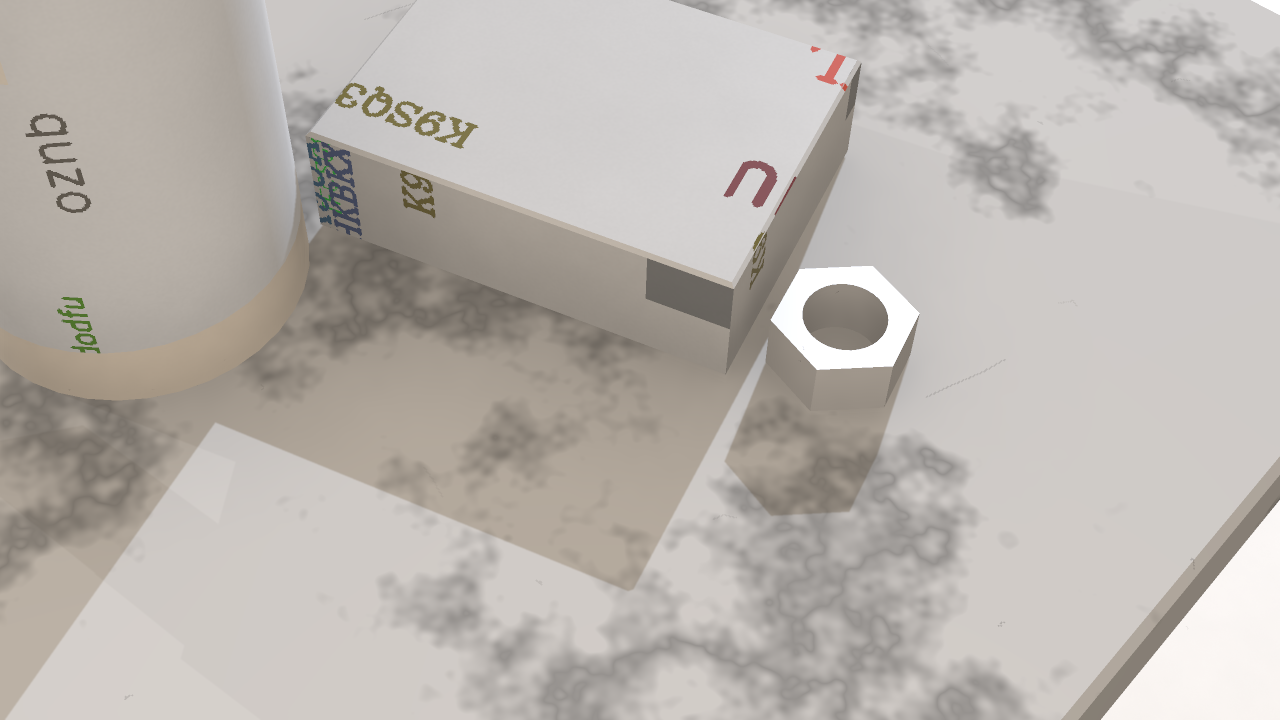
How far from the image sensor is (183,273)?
33.3cm

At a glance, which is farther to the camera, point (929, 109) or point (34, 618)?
point (929, 109)

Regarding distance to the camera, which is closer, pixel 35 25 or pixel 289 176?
pixel 35 25

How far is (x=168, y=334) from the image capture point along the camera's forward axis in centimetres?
34.3

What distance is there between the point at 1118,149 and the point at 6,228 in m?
0.236

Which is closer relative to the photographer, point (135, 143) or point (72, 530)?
point (135, 143)

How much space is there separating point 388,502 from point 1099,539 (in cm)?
13.4

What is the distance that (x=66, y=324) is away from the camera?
337mm

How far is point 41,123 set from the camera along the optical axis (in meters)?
0.296

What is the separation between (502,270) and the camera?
36.8cm

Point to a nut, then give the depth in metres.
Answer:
(851, 310), 0.366 metres

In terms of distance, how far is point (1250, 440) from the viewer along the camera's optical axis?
0.355 metres

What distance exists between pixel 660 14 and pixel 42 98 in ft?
0.467

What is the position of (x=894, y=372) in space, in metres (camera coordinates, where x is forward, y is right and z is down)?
(0.353, 0.050, 0.002)

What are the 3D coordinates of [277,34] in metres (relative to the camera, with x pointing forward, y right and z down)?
(0.422, -0.085, -0.076)

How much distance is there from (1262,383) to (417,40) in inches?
7.38

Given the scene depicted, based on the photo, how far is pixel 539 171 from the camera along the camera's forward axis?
35.7 centimetres

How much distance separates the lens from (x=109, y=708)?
31.4 cm
